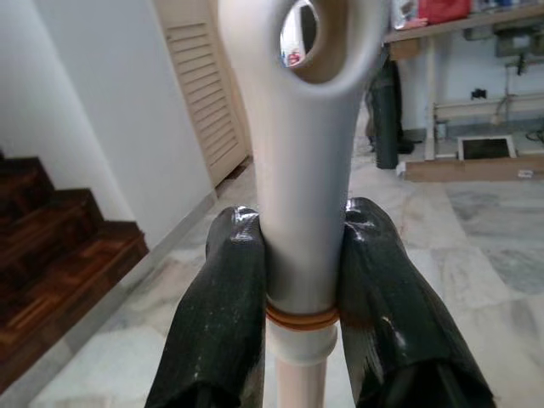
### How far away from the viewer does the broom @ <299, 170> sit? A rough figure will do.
about 7 centimeters

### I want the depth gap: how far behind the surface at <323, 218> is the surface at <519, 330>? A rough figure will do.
about 84 centimeters

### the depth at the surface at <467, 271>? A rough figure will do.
about 111 centimeters

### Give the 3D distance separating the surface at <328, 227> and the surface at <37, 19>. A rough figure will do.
about 137 centimeters

